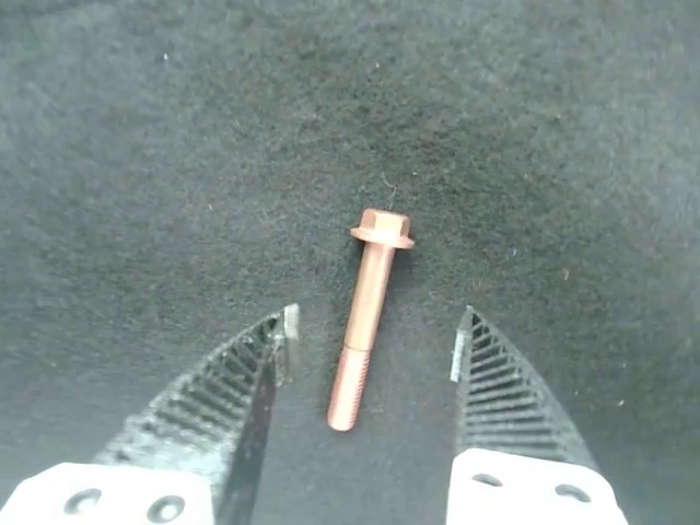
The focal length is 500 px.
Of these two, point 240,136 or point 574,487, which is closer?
point 574,487

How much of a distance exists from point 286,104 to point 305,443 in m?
0.112

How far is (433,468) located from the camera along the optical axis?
171mm

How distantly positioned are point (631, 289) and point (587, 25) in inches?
3.54

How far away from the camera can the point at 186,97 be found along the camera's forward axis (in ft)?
0.512

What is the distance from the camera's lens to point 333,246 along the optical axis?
16.3 cm

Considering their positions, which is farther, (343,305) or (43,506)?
(343,305)

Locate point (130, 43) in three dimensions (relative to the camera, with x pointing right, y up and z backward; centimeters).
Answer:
(-6.4, 6.4, -15.2)

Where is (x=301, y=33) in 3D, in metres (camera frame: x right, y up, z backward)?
(-0.012, 0.070, -0.157)

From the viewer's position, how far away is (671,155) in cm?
17.0

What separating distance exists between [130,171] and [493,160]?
11.7 centimetres

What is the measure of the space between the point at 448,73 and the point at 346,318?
87mm

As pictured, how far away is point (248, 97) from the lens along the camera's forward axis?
0.158 meters

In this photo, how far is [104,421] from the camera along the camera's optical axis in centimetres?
16.2

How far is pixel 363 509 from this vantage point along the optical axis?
17.0cm

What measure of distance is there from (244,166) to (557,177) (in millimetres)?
104

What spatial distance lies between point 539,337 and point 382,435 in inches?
2.50

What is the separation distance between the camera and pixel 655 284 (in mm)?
173

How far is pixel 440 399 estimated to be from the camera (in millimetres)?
170

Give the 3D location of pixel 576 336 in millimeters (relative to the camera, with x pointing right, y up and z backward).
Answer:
(81, -28, -172)
